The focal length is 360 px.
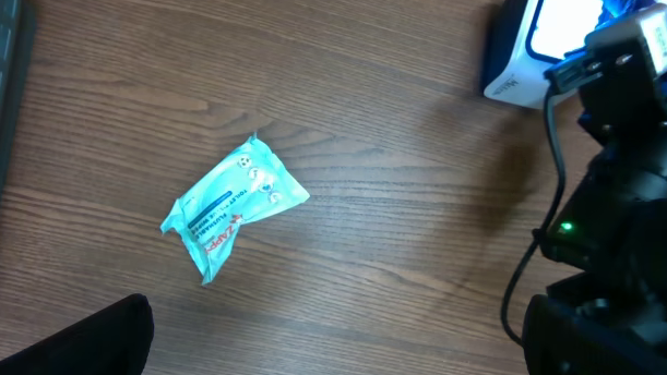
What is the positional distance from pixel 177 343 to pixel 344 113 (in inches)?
11.02

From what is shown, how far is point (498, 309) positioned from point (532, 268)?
0.062m

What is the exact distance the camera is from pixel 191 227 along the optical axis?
0.318 m

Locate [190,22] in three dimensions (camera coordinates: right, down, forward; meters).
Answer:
(-0.146, -0.169, 0.359)

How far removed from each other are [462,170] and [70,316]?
0.414 m

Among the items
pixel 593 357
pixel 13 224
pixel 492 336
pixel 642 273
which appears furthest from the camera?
pixel 492 336

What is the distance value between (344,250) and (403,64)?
0.214m

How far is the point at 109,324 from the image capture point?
0.074 meters

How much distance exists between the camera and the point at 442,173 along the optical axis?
0.392 m

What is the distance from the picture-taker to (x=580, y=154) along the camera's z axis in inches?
16.80

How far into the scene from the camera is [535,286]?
39.9 cm

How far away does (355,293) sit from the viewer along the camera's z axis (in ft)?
1.190

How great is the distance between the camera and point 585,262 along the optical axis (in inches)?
9.49

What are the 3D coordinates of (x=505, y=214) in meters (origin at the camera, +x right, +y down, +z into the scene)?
(0.195, 0.030, 0.401)

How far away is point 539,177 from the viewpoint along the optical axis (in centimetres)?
41.4

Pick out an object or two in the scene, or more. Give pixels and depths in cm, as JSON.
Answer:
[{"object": "scanner", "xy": [521, 52], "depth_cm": 34.6}, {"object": "teal packet", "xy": [234, 205], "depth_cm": 32.6}]

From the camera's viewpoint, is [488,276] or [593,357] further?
[488,276]

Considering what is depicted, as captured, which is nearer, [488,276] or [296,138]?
[296,138]
